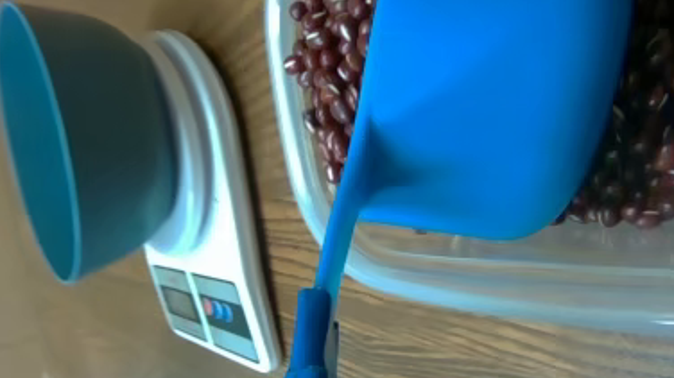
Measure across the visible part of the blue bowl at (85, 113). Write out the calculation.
Real size ≈ 13.6 cm
Opposite edges: (60, 11), (119, 258)
Size in pixels = sqrt((119 - 60)^2 + (258 - 11)^2) = 254 px
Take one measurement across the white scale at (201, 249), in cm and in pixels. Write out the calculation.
Real size ≈ 21.5 cm
Opposite edges: (162, 31), (221, 353)
Size in pixels = sqrt((221 - 162)^2 + (353 - 31)^2) = 327 px
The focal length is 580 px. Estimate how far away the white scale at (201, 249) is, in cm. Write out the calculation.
Depth = focal length * real size / size in pixels = 580 * 21.5 / 327 = 38.1 cm
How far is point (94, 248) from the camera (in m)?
0.310
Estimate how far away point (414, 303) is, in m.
0.259
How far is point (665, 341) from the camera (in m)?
0.175
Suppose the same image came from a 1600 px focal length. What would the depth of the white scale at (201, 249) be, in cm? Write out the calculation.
Depth = focal length * real size / size in pixels = 1600 * 21.5 / 327 = 105.2 cm
